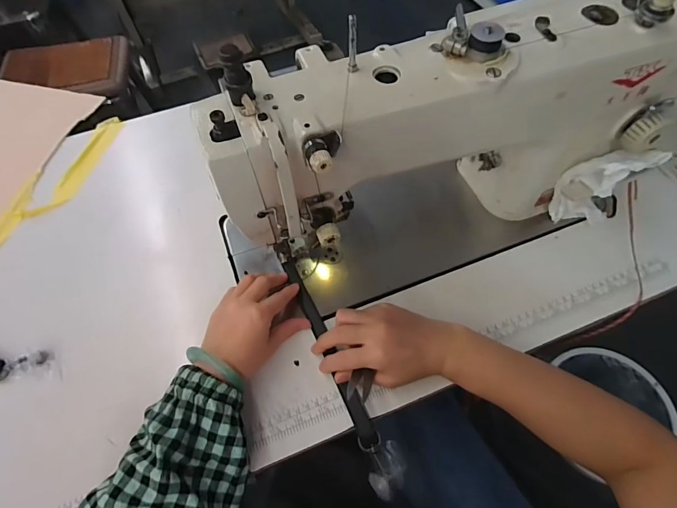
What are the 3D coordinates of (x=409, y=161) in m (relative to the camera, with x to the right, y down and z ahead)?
(0.060, -0.078, 0.322)

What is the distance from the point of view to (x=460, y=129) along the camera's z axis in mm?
313

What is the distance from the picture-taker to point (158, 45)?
1.861 metres

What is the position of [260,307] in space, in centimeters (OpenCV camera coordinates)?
(-7.7, 5.3, 37.8)

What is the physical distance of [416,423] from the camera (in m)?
0.531

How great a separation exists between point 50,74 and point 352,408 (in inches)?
47.83

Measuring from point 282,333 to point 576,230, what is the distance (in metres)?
0.371

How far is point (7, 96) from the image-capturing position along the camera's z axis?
61.6 cm

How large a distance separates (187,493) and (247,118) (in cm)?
29.9

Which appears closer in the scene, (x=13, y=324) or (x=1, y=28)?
(x=13, y=324)

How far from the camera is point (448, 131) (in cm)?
31.1

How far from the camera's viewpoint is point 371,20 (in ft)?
8.145

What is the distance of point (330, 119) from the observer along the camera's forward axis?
0.275 meters

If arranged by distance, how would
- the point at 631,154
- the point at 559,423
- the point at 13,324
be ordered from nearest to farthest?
1. the point at 559,423
2. the point at 631,154
3. the point at 13,324

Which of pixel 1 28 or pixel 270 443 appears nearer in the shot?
pixel 270 443

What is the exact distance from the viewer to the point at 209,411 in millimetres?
336

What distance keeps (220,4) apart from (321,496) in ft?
6.772

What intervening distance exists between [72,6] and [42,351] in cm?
228.8

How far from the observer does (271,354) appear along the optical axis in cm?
39.2

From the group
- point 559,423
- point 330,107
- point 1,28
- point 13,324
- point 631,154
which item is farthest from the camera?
point 1,28

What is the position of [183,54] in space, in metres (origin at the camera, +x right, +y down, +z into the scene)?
(-0.786, -1.010, 1.935)

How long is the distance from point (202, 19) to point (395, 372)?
205.8 centimetres

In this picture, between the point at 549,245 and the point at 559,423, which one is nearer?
the point at 559,423
